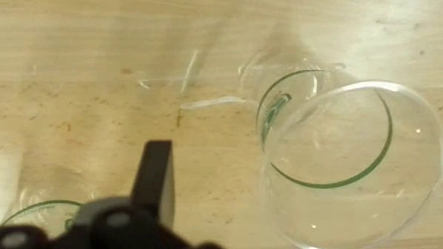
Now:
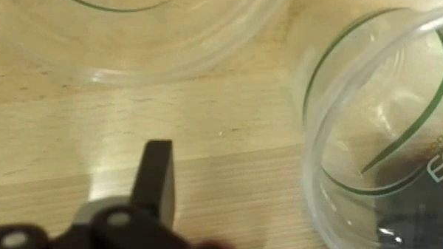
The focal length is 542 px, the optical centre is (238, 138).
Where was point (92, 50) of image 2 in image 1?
out of view
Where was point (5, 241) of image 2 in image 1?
on the gripper
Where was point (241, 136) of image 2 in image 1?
out of view
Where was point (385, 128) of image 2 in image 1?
out of view
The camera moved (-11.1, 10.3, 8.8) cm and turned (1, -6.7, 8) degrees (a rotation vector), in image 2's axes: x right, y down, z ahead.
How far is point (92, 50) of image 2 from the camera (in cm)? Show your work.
Match in image 1: out of view, so can't triangulate
Estimated depth ≈ 25.8 cm
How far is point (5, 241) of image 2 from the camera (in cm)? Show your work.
Match in image 1: it moves with the camera, so can't triangulate
Estimated depth ≈ 10.1 cm
